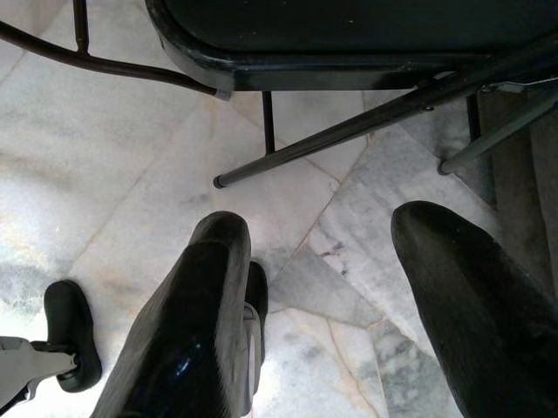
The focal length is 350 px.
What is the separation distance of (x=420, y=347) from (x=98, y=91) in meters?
0.783

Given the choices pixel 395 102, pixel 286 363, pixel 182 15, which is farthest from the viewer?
pixel 286 363

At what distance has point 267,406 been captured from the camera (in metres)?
0.649

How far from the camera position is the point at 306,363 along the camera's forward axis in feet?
2.147

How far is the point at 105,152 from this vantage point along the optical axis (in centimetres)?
66.5

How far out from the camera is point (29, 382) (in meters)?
0.524

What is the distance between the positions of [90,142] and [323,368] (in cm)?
61.4

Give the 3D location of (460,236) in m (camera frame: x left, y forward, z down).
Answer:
(-0.040, 0.077, 0.006)

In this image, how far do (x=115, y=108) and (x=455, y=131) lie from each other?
0.664m

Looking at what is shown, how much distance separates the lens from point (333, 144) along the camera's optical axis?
405 mm

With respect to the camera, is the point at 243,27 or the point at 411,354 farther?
the point at 411,354

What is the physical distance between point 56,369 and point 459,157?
2.414ft

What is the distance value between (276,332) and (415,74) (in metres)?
0.519

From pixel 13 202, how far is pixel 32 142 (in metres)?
0.118

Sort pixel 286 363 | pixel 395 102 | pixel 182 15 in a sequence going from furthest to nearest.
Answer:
pixel 286 363
pixel 395 102
pixel 182 15

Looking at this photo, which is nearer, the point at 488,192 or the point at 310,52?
the point at 310,52

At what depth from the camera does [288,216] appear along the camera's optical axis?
0.669 meters

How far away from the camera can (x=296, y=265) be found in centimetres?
66.4

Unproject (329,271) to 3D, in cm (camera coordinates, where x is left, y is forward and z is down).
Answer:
(-9.4, 66.5, 11.8)

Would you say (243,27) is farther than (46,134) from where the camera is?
No

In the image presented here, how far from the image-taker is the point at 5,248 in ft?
2.132

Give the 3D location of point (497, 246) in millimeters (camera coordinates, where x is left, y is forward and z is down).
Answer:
(-45, 73, 8)

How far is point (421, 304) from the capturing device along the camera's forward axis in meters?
0.089
